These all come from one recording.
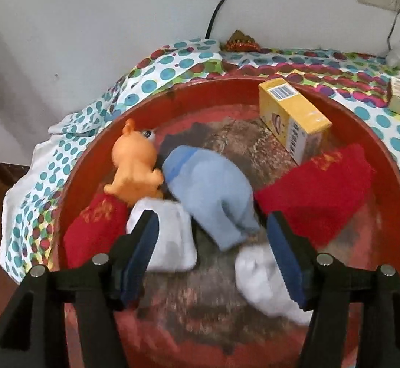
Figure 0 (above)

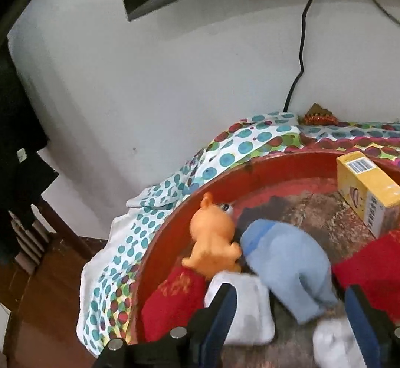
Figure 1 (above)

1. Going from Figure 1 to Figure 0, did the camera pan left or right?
right
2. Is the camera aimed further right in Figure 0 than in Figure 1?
yes
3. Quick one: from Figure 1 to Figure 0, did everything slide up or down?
up
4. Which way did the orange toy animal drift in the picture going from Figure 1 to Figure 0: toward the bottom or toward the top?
toward the top
